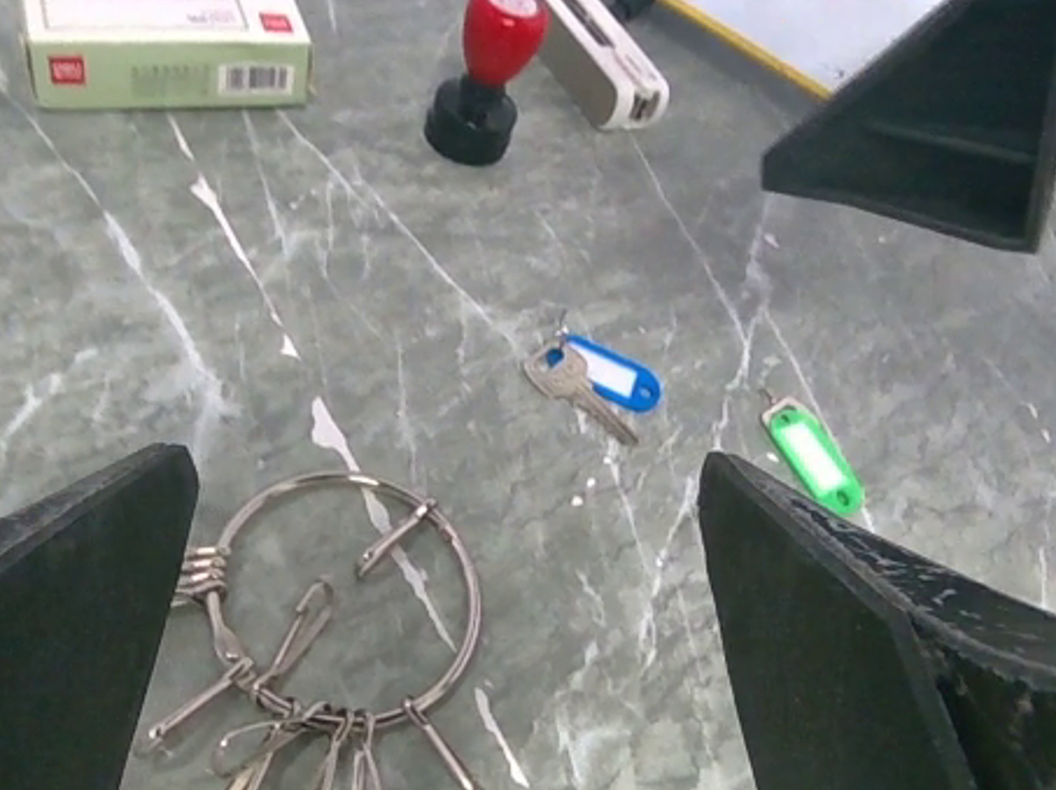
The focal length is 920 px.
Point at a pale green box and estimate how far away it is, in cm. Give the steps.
Location: (117, 38)
Endpoints: (24, 37), (308, 37)
Span in the image = 308 - 24 = 284 px
Physical span ≈ 11.0 cm
Distance from the camera = focal length · physical span / span in the image = 920 · 11.0 / 284 = 35.6 cm
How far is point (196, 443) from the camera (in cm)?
29.6
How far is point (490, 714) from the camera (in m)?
0.268
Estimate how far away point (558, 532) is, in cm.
31.5
